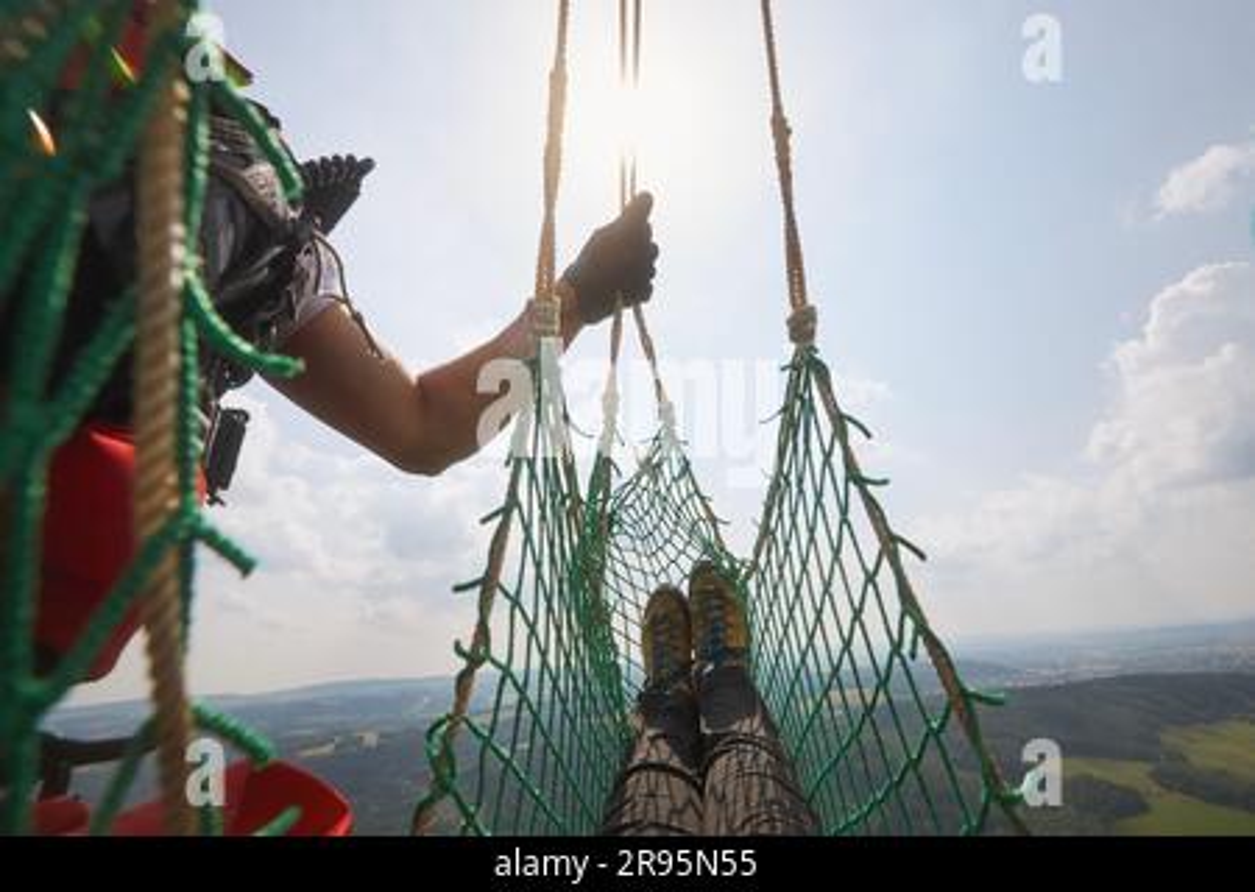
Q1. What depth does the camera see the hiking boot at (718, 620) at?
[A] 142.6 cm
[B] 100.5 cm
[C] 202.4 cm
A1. [C] 202.4 cm

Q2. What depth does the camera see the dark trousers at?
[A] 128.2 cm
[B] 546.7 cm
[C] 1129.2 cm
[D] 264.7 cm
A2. [A] 128.2 cm

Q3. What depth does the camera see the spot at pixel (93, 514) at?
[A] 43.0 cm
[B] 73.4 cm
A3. [B] 73.4 cm

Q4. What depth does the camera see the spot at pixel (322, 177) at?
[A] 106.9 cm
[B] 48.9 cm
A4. [A] 106.9 cm

